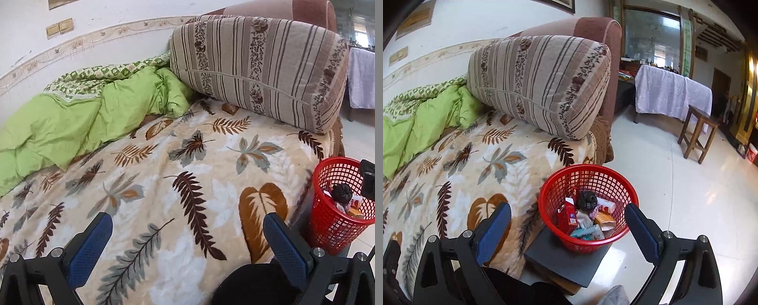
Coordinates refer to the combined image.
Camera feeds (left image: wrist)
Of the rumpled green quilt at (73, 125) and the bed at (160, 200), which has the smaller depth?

The bed

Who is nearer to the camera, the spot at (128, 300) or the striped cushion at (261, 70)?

The spot at (128, 300)

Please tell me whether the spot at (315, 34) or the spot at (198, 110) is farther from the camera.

The spot at (198, 110)

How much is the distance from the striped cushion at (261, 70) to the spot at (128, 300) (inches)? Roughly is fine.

~26 inches

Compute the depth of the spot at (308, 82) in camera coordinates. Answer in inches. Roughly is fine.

~15 inches

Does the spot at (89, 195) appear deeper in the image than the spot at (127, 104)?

Nope

